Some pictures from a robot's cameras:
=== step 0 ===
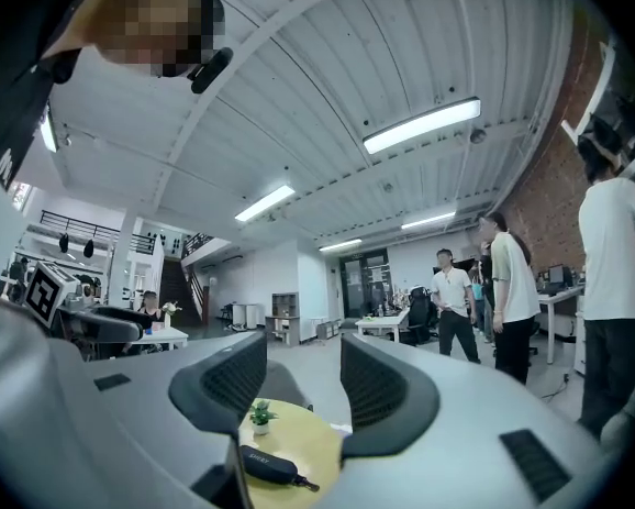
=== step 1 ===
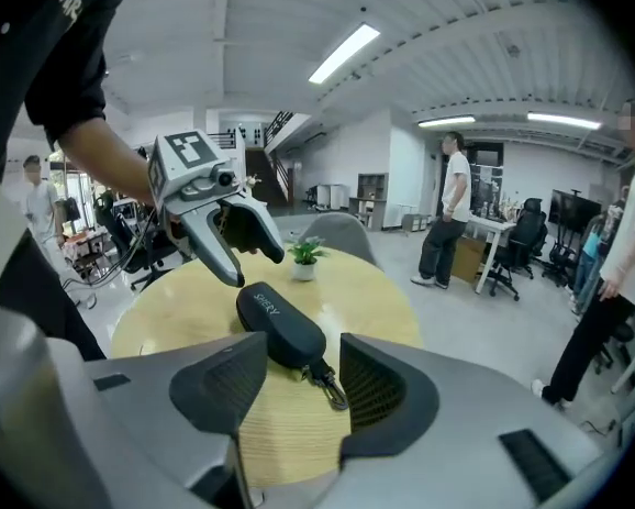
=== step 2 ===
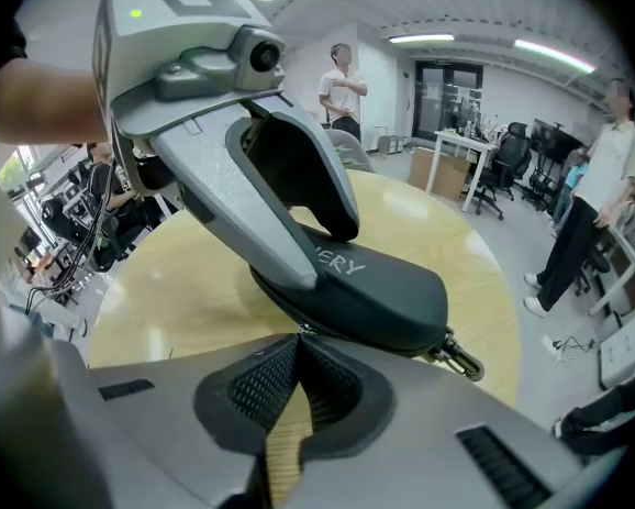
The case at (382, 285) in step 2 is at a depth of 11 cm.
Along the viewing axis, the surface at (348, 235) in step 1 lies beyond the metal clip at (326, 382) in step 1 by 64 cm.
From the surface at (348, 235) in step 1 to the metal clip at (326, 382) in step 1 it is 70 cm.
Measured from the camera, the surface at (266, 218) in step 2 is 8 cm away.
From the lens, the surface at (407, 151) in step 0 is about 202 cm away.
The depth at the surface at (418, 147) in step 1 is 366 cm.
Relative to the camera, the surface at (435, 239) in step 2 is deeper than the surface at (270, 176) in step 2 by 6 cm.
